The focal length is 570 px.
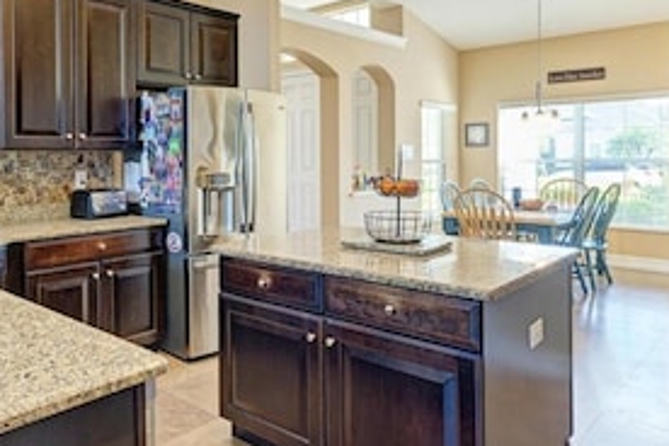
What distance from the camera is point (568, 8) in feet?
22.2

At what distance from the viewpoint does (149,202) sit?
364 cm

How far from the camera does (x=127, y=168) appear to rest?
153 inches

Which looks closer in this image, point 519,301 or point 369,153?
point 519,301

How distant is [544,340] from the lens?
2364 mm

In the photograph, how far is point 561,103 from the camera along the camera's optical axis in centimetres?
760

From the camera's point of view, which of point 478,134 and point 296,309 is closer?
point 296,309

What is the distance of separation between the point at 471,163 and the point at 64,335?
7624 mm

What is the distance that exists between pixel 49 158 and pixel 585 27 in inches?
254

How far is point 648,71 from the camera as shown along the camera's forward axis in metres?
7.06

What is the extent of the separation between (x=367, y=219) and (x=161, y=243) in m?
1.58

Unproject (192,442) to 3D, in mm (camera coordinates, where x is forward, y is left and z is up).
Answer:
(2669, 672, -974)

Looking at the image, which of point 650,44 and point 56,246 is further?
point 650,44

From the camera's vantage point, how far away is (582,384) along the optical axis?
3628mm

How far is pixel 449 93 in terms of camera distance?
8.11 metres

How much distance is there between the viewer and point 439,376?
197 centimetres

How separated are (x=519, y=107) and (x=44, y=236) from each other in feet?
21.6

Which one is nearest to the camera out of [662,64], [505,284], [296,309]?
[505,284]

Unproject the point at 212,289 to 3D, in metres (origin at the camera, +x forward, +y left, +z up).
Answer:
(3.65, 0.81, -0.40)

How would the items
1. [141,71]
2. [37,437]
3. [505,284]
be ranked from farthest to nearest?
[141,71] → [505,284] → [37,437]

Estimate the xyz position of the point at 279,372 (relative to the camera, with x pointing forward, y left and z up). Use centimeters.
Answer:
(239, 25, -58)

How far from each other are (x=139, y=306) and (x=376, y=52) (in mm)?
4409

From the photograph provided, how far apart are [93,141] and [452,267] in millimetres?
2338
